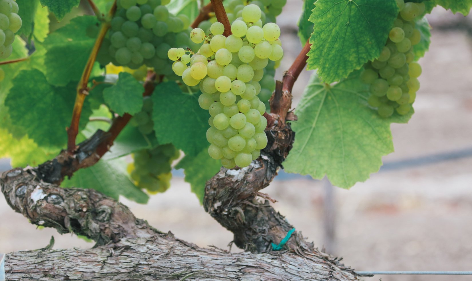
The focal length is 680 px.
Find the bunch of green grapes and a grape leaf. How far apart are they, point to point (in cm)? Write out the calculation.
Bunch of green grapes: pixel (232, 83), depth ≈ 56.7 cm
Grape leaf: pixel (339, 133), depth ≈ 76.1 cm
Offset in the image plane ≈ 12.6 cm
Depth offset = 76.1 - 56.7 = 19.4 cm
Total distance = √(offset in the image plane² + depth offset²) = √(12.6² + 19.4²) = 23.1 cm
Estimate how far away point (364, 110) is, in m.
0.759
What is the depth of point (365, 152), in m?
0.759
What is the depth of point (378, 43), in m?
0.657
